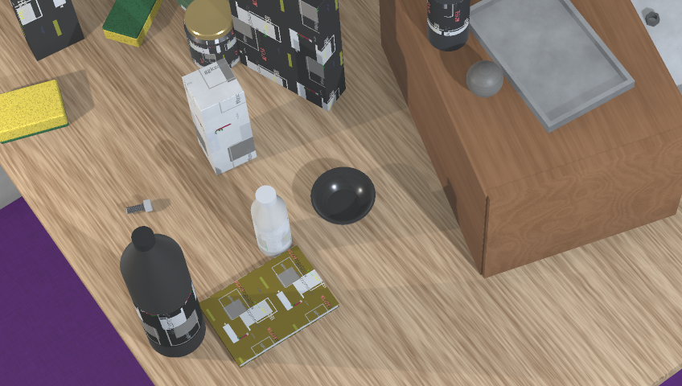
* **the box at (219, 116) depth value:** 2.28 m
* **viewer distance to the bowl at (343, 195):** 2.38 m
* **measured depth of the bolt at (140, 207):** 2.37 m
* **which farther the spot at (138, 260) or the spot at (318, 75):** The spot at (318, 75)
